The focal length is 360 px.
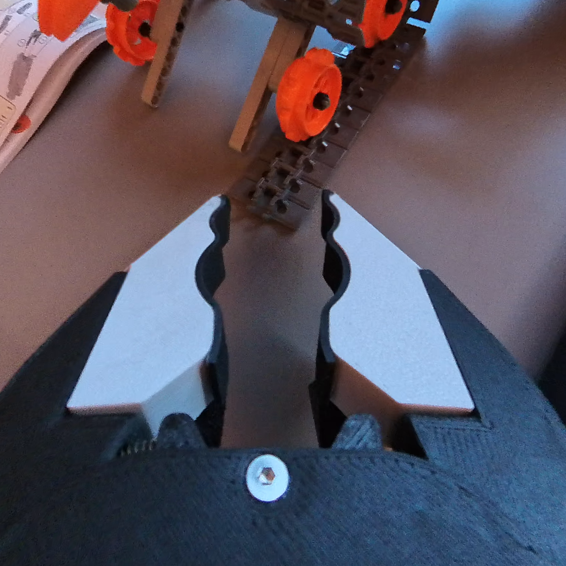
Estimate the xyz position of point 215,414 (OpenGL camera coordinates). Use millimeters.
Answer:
(-27, -50, -149)

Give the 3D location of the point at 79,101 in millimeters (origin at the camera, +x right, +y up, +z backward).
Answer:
(-122, 109, -197)

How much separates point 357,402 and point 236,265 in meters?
0.101

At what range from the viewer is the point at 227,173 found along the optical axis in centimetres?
17.4

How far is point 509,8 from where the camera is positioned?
0.172m

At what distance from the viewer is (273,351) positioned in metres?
0.152

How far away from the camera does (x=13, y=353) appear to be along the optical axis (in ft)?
0.547

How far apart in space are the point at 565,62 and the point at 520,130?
4.7 centimetres

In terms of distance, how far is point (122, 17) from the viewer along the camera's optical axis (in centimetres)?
16.4

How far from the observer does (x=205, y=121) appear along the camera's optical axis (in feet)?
0.597

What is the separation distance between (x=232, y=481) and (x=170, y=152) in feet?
0.550

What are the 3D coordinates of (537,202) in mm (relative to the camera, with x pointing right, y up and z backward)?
(108, 35, -150)

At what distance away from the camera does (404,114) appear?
0.168 meters

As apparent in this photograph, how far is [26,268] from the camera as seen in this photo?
0.176m

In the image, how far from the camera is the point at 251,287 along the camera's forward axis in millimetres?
159
